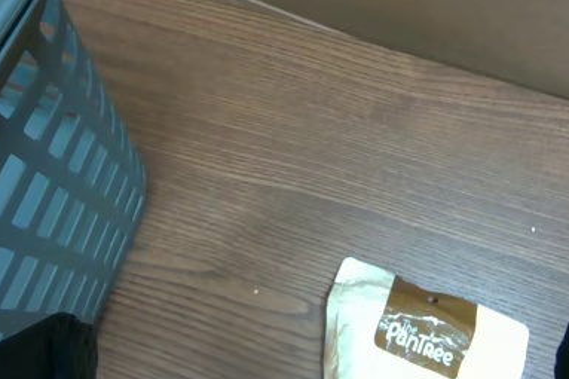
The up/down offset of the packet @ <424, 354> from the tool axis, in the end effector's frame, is 20.8 cm down.
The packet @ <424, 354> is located 29.4 cm from the end effector's fingertips.
